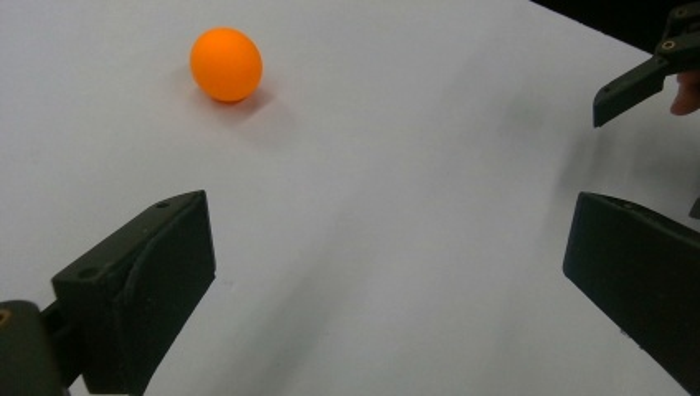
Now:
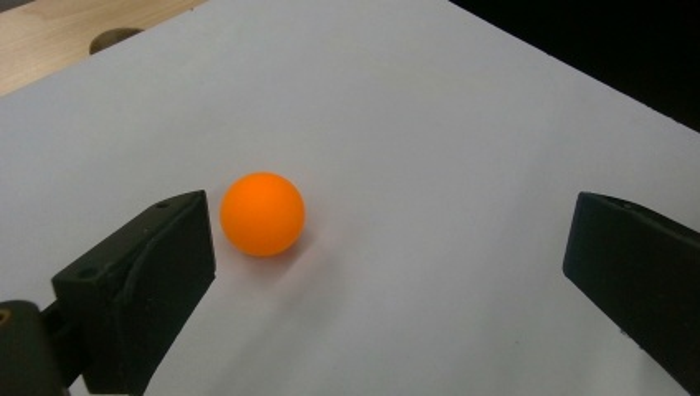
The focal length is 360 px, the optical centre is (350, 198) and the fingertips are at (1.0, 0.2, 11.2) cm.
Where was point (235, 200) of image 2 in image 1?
[200, 50]
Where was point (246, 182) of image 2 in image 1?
[209, 35]
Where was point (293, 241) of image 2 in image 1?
[253, 89]
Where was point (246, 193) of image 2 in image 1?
[210, 40]
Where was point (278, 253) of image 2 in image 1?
[240, 99]
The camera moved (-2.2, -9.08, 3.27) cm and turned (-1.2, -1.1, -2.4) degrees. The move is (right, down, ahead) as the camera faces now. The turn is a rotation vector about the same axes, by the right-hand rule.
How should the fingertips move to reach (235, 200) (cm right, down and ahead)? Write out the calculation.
Match in image 1: (200, 50)
Lens distortion: small
Without the rotation = (200, 50) rotated by (1.2, 1.1, 2.4) degrees = (213, 36)
Shift in y = 36 - 200 = -164 px
Pixels from centre = 36 - 198 = -162 px
Depth = (focal length * move down - pixels from centre * move ahead) / shift = (360 * (-9.08) - (-162) * 3.27) / (-164) = (-3268.8 - (-529.74)) / (-164) = -2739.06 / (-164) = 16.7 cm
Right of the camera = (x - centre x) * depth / focal length = (235 - 350) * 16.7 / 360 = -5.3 cm
Down from the camera = (y - centre y) * depth / focal length = (200 - 198) * 16.7 / 360 = 0.1 cm
Offset = (right, down, depth) - fingertips = (-5.3, 0.1, 16.7) - (1.0, 0.2, 11.2) = (-6.3, -0.1, 5.5) cm
Would closing now pinch that exact spot? no
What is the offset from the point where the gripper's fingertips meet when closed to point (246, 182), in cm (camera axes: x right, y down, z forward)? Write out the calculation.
Match in image 1: (209, 35)
Lens distortion: small
Without the rotation = (209, 35) rotated by (1.2, 1.1, 2.4) degrees = (223, 21)
Shift in y = 21 - 182 = -161 px
Pixels from centre = 21 - 198 = -177 px
Depth = (focal length * move down - pixels from centre * move ahead) / shift = (360 * (-9.08) - (-177) * 3.27) / (-161) = (-3268.8 - (-578.79)) / (-161) = -2690.01 / (-161) = 16.7 cm
Right of the camera = (x - centre x) * depth / focal length = (246 - 350) * 16.7 / 360 = -4.8 cm
Down from the camera = (y - centre y) * depth / focal length = (182 - 198) * 16.7 / 360 = -0.7 cm
Offset = (right, down, depth) - fingertips = (-4.8, -0.7, 16.7) - (1.0, 0.2, 11.2) = (-5.8, -0.9, 5.5) cm
Would closing now pinch that exact spot? no
